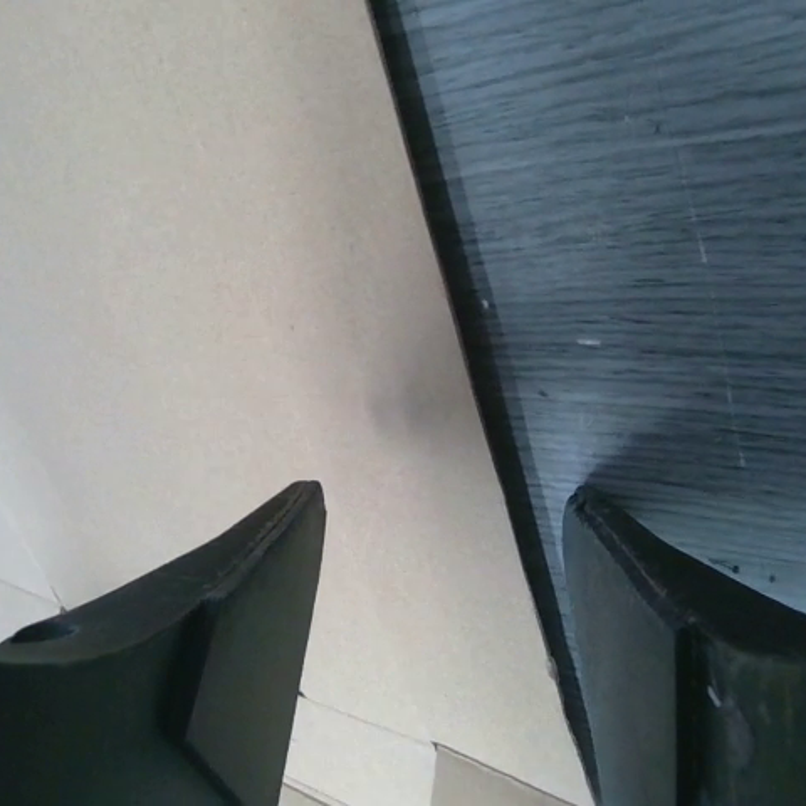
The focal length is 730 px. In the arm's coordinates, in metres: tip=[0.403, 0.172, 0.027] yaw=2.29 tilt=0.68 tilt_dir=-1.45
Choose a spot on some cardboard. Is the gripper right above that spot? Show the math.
Cardboard: pixel (103, 318)
Spot straight below the gripper: (477, 465)
Offset right in the image ≈ -0.134 m
Offset up in the image ≈ 0.007 m
Image right, in the arm's axes = (cos(yaw), sin(yaw)) = (cos(2.29), sin(2.29)) = (-0.659, 0.752)
Image up, in the arm's axes = (-sin(yaw), cos(yaw)) = (-0.752, -0.659)
Move = offset right · image right + offset up · image up = -0.134 · (-0.659, 0.752) + 0.007 · (-0.752, -0.659) = (0.083, -0.105) m
Target = tip + move = (0.403, 0.172) + (0.083, -0.105) = (0.486, 0.067) m
Distance to move = √(0.083² + (-0.105)²) = 0.134 m
Lined up (within 0.02 m)? 0.134 ≥ 0.02, so no
